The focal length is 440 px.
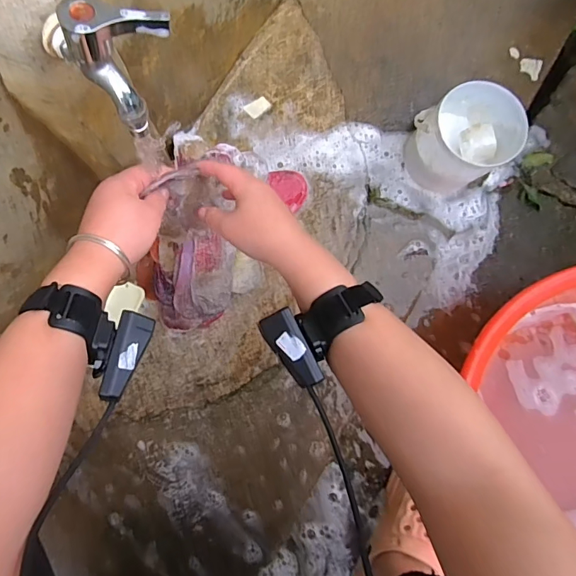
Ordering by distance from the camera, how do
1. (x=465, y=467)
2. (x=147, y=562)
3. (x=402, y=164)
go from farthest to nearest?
(x=402, y=164) > (x=147, y=562) > (x=465, y=467)

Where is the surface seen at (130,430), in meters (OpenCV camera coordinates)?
(-0.236, 0.210, 0.647)

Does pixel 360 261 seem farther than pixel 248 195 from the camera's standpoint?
Yes

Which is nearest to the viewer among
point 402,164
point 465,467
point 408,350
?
point 465,467

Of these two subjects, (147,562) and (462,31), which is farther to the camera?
(462,31)

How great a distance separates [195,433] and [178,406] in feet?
0.15

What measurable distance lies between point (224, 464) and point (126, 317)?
0.40 metres

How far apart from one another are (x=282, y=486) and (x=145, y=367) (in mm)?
265

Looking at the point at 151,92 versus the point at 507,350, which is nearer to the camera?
the point at 151,92

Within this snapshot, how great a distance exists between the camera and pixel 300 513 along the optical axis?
2.203 ft

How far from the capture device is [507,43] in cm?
79.3

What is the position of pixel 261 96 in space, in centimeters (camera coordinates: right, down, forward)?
(-4.5, -32.6, 71.0)

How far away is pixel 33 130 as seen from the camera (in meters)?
0.36

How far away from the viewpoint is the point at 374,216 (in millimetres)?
726

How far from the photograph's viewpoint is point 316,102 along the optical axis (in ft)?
2.38

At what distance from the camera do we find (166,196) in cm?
42.1

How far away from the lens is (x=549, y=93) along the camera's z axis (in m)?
0.80

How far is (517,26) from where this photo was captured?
0.79 metres

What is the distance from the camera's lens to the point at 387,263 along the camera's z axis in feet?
2.35

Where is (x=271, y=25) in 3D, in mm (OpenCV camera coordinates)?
(-29, -464, 731)

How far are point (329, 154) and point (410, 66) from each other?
0.24 metres

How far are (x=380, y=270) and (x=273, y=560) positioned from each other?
452 mm

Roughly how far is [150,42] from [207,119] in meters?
0.24
